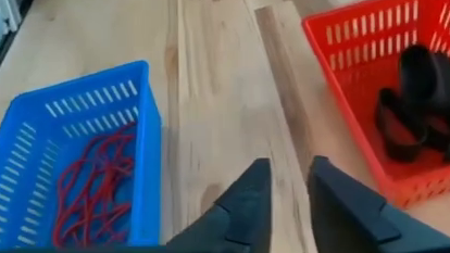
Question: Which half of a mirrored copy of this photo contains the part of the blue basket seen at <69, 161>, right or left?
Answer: Right.

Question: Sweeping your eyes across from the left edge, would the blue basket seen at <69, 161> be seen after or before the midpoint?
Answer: Before.

